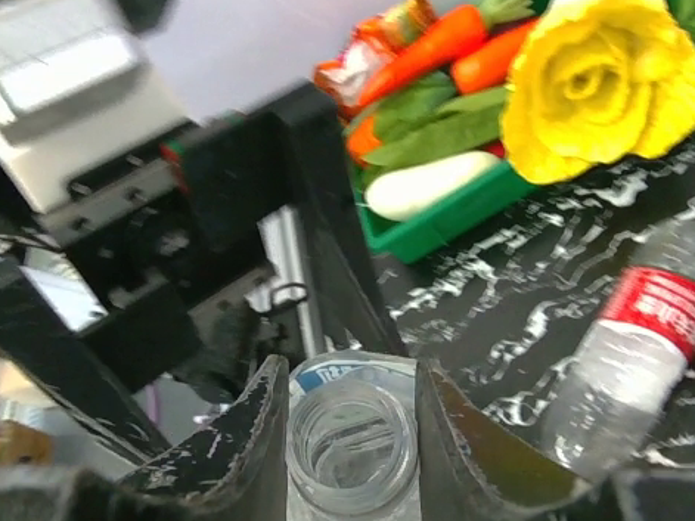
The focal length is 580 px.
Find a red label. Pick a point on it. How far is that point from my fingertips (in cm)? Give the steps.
Where the fingertips would meet: at (360, 375), depth ≈ 14.9 cm
Red label: at (661, 301), depth ≈ 38.3 cm
Forward = object depth − fingertip depth = 38.3 − 14.9 = 23.4 cm
Right of the fingertips ≈ 19.8 cm
Down from the fingertips ≈ -1.8 cm
Total distance = √(forward² + right² + down²) = √(23.4² + 19.8² + (-1.8)²) = 30.7 cm
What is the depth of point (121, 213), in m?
0.195
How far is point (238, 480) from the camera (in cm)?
7.6
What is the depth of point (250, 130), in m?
0.203
